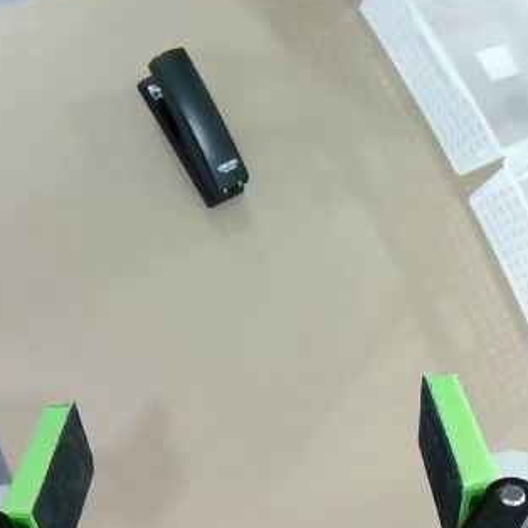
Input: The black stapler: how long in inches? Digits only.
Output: 4.7
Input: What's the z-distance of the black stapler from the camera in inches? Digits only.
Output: 17.2
